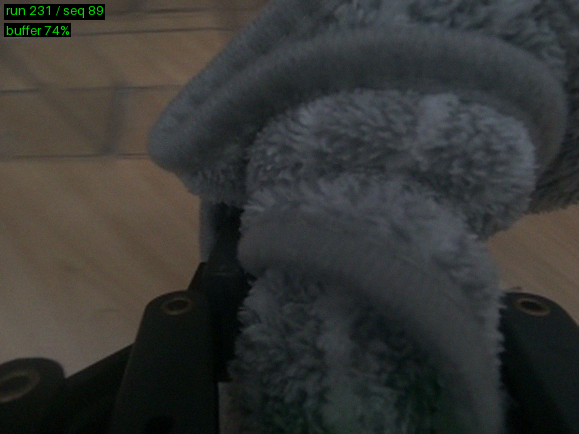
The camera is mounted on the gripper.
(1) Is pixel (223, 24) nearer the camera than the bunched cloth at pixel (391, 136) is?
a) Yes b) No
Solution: b
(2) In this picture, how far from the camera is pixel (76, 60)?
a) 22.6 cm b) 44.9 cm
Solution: a
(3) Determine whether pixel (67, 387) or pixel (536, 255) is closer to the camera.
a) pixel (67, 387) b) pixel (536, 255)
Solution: a
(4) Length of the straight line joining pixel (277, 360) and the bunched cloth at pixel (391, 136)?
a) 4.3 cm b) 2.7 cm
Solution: a
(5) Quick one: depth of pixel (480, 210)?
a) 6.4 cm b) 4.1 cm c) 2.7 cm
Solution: a
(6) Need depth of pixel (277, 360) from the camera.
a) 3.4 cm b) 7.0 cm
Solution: b
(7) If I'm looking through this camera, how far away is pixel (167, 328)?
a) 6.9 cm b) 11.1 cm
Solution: a
